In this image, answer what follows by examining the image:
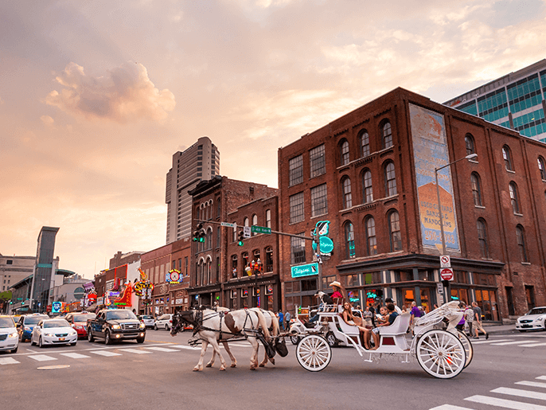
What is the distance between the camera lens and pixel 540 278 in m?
37.9

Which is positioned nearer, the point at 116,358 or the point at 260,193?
the point at 116,358

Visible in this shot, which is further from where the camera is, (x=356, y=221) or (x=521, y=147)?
(x=521, y=147)

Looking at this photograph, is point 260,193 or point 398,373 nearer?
point 398,373

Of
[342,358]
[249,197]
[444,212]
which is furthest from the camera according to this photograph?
[249,197]

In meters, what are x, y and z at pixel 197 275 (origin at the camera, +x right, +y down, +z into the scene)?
(-9.98, 9.40, 55.88)

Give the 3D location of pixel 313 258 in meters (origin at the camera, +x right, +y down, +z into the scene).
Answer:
(3.52, 4.67, 36.88)

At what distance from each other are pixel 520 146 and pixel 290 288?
87.0 ft

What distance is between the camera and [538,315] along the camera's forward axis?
1041 inches

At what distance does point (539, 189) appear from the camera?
41469mm

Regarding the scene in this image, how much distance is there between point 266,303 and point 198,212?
20375 mm

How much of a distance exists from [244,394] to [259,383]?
4.22 ft

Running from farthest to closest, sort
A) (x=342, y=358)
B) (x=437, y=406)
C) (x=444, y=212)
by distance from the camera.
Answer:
(x=444, y=212), (x=342, y=358), (x=437, y=406)

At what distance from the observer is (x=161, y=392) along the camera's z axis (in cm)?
854

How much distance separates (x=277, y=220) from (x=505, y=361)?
31.9 m

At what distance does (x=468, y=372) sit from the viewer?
1003 cm

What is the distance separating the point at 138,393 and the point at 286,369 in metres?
4.35

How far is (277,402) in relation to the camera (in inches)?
289

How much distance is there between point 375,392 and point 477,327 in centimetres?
1771

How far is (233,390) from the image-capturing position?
28.1ft

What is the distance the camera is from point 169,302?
6331 centimetres

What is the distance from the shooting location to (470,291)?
31750mm

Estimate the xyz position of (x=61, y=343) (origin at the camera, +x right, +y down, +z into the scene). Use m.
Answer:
(-10.49, 6.88, 20.91)
